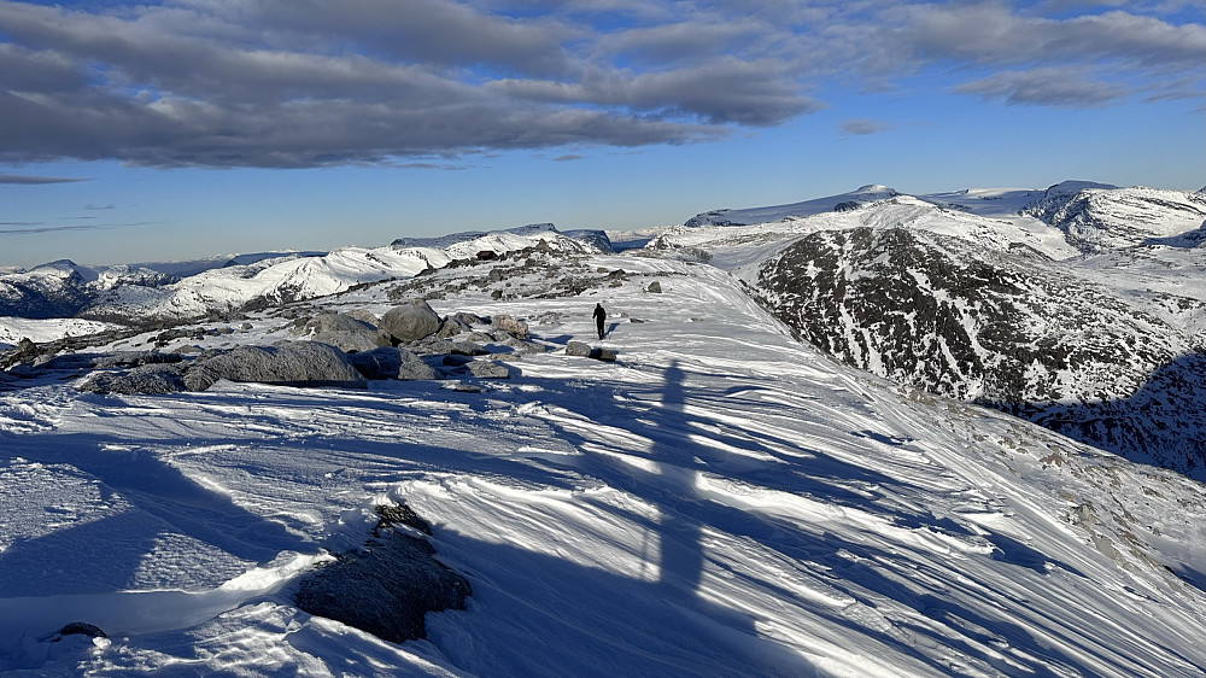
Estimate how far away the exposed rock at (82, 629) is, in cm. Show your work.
Endpoints: (57, 631), (107, 634)
True size ≈ 23.2 cm
Size in pixels = √((107 - 57)² + (634 - 631)²) = 50 px
Focal length ≈ 650 px
Distance from the camera = focal length · true size / size in pixels = 650 · 23.2 / 50 = 301.6 cm
